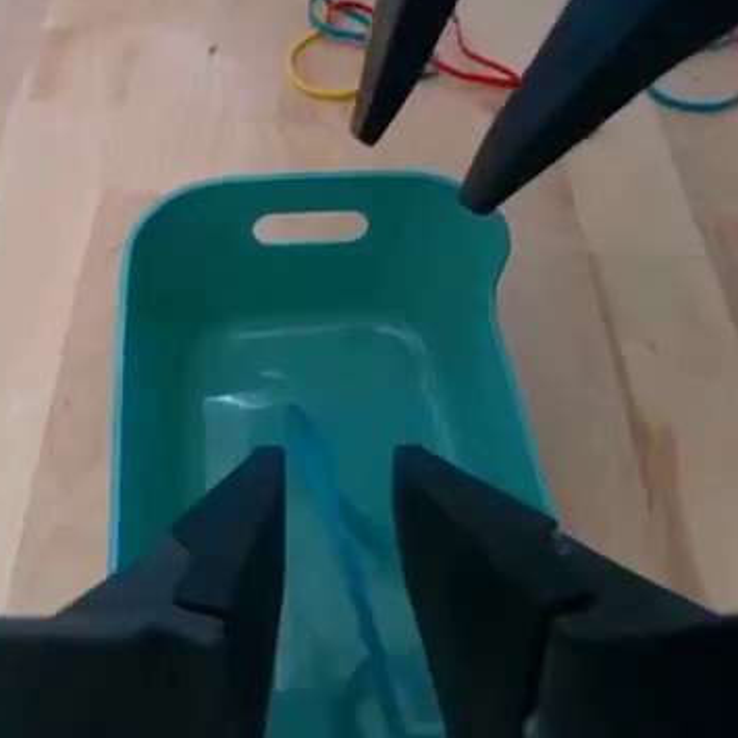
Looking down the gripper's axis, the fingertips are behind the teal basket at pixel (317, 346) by 11.8 cm.
